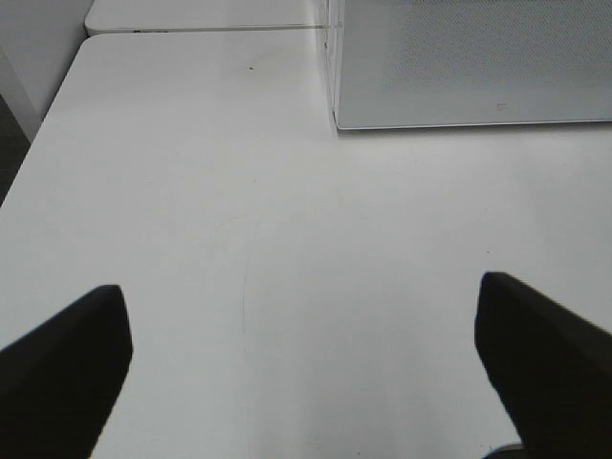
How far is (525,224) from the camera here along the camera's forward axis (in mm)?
452

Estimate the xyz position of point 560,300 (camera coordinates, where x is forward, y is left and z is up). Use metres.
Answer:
(0.398, -0.215, -0.077)

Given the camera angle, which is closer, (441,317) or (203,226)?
(441,317)

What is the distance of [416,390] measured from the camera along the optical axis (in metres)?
0.353

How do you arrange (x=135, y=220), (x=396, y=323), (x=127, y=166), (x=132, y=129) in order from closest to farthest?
(x=396, y=323) < (x=135, y=220) < (x=127, y=166) < (x=132, y=129)

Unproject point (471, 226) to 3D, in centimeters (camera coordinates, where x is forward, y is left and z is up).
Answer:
(45.2, -16.0, -1.7)

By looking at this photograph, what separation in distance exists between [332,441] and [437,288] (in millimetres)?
155

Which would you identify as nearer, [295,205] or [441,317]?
[441,317]

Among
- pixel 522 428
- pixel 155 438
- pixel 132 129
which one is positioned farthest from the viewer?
pixel 132 129

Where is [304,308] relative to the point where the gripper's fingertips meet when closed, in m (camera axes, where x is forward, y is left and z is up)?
(0.279, 0.000, -0.053)

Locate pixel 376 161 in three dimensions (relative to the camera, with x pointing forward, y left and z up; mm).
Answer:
(515, -79, 52)

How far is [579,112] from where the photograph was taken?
0.523 metres

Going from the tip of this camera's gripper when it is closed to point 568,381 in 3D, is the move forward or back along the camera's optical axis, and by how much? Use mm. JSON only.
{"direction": "back", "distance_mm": 35}

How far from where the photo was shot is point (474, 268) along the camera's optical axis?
422 mm

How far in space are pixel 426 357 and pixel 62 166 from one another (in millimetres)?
423

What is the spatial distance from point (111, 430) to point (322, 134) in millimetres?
358

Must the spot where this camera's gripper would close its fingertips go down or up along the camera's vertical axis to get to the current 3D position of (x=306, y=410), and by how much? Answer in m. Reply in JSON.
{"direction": "down", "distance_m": 0.115}

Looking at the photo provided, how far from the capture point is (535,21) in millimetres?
441

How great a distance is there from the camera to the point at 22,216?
474mm

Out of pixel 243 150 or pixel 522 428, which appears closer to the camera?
pixel 522 428

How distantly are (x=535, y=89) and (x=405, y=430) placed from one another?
0.367 metres

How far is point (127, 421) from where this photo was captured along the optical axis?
0.343m

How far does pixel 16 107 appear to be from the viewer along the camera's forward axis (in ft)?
1.906

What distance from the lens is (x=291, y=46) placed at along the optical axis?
26.55 inches

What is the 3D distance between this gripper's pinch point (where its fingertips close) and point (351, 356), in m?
0.267

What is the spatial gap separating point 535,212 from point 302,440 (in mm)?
304

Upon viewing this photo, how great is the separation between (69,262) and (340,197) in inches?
10.39
